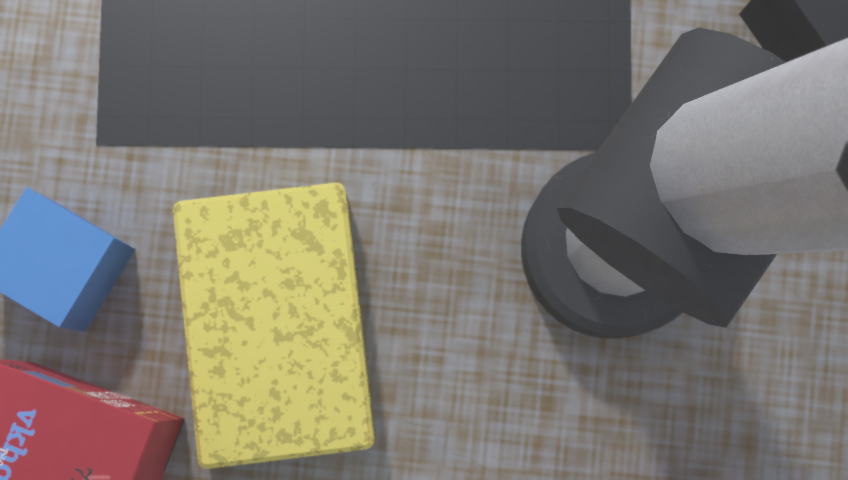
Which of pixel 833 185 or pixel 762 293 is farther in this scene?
pixel 762 293

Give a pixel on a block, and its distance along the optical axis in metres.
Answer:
(58, 261), 0.546 metres

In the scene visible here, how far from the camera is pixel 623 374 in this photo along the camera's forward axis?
0.584 m

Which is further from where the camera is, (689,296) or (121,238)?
(121,238)

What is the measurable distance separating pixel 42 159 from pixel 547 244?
0.759 ft

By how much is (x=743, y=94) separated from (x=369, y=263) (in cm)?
29.8

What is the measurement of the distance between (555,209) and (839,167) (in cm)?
34.6

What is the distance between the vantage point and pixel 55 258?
546 mm

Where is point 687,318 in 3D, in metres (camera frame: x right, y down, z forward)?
(0.118, 0.035, 0.587)

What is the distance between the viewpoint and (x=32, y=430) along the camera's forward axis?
515 mm

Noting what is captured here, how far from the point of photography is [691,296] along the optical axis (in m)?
0.381

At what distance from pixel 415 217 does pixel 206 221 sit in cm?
9.4

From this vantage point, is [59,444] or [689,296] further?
[59,444]

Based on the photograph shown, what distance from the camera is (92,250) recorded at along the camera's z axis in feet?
1.792

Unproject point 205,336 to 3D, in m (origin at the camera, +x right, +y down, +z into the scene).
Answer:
(-0.093, 0.041, 0.556)

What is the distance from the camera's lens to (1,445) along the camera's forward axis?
51.5 centimetres

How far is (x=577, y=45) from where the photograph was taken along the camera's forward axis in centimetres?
60.0

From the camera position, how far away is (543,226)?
556 millimetres
